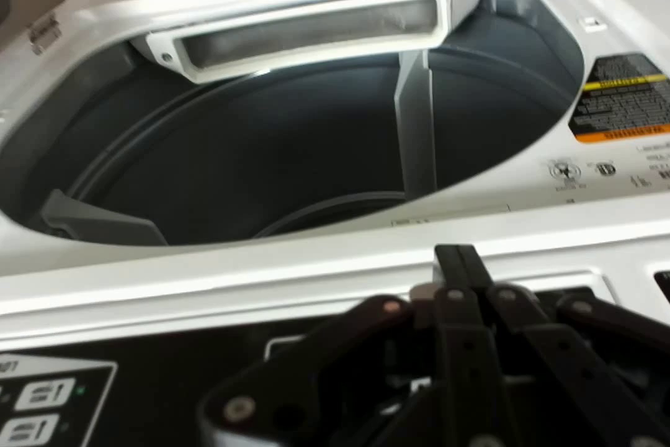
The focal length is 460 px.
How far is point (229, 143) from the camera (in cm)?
77.2
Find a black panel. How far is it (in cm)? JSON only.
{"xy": [181, 366], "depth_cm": 19.2}
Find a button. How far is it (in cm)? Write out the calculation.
Pixel: (45, 395)
Edge pixels: (19, 397), (71, 391)
Size in pixels = √((71 - 19)² + (397 - 391)²) = 52 px
True size ≈ 2.3 cm
Depth = focal length · true size / size in pixels = 460 · 2.3 / 52 = 20.3 cm
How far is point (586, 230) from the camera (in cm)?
21.3
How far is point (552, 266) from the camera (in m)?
0.204
